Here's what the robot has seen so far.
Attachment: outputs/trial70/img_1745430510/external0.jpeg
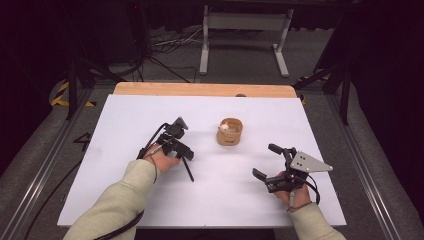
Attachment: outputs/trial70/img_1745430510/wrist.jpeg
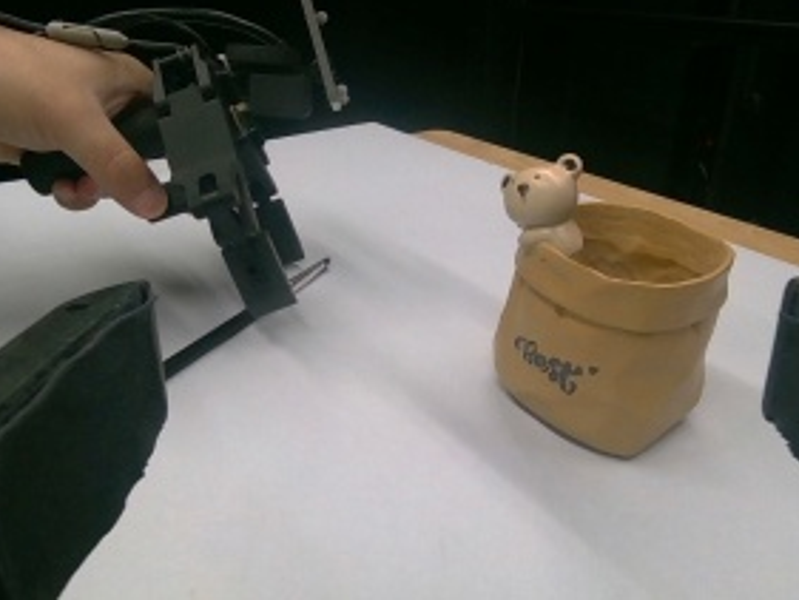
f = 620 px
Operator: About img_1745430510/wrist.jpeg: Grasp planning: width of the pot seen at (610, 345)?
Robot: I'd say 7.4 cm.
